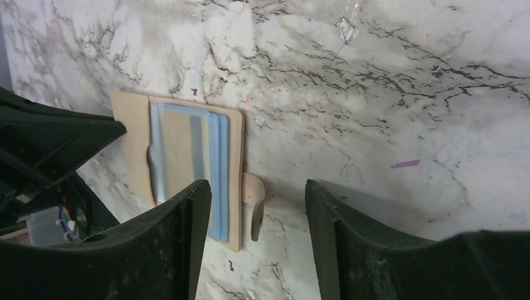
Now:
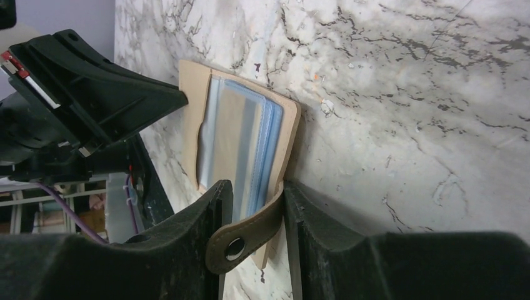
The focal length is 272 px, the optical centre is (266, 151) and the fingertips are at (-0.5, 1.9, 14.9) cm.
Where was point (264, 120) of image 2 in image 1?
[212, 129]
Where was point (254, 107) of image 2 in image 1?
[199, 121]
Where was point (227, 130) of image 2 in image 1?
[177, 146]
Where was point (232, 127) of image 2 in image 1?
[181, 142]
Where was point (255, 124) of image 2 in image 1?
[204, 134]
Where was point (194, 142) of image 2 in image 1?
[144, 164]
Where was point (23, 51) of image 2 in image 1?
out of view
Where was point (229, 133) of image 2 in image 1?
[179, 148]
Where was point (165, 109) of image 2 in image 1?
[104, 141]
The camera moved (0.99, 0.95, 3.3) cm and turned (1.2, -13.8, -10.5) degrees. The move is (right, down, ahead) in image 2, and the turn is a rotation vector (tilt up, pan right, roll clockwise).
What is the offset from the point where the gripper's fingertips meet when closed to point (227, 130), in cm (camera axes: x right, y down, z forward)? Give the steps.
Same point in image 1: (177, 146)
Lens distortion: small, but the parallax is too slight for a reliable depth
Estimated depth ≈ 19.2 cm
Right of the camera = (x − centre x) × depth / focal length = (227 − 266) × 19.2 / 272 = -2.8 cm
Down from the camera = (y − centre y) × depth / focal length = (130 − 151) × 19.2 / 272 = -1.5 cm
Offset = (right, down, depth) − fingertips = (-2.8, -1.5, 19.2) − (-0.5, 1.9, 14.9) = (-2.3, -3.4, 4.3) cm
Between the fingers? no
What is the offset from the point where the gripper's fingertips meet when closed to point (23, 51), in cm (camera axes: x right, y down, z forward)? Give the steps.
Same point in image 1: out of view, so can't triangulate
Estimated depth ≈ 20.4 cm
Right of the camera ≈ -18.5 cm
Down from the camera ≈ -7.6 cm
Offset = (right, down, depth) − fingertips = (-18.5, -7.6, 20.4) − (-0.5, 1.9, 14.9) = (-18.0, -9.5, 5.5) cm
Between the fingers? no
